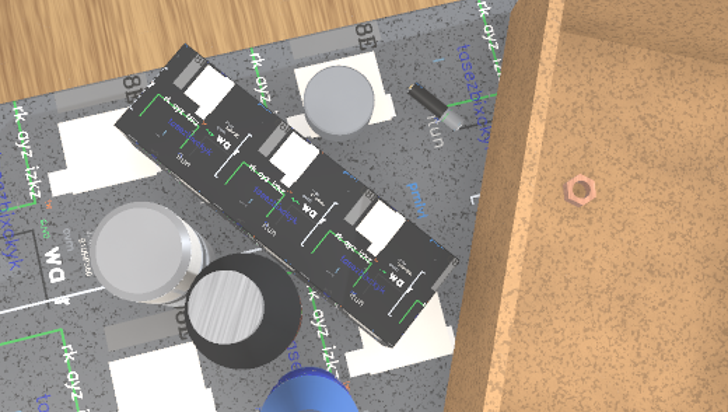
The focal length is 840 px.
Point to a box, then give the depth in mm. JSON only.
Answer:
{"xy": [287, 196], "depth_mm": 511}

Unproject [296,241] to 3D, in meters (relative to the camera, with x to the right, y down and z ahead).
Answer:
(-0.041, 0.022, 0.507)

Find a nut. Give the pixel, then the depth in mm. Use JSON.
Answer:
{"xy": [585, 184], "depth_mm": 586}

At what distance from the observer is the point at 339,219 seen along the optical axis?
511 millimetres

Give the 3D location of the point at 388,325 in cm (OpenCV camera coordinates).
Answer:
(1.5, 7.2, 50.4)

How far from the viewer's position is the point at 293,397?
43.1 centimetres

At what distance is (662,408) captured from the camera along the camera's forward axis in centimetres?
57.4

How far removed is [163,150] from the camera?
1.671 ft

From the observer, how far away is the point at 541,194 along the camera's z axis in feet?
1.93

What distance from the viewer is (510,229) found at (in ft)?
1.54

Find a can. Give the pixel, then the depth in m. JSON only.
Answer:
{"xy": [147, 254], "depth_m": 0.436}

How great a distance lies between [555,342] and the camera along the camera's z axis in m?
0.57

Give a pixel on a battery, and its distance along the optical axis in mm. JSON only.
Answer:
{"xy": [436, 107], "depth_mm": 586}

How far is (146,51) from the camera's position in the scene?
1.48 meters
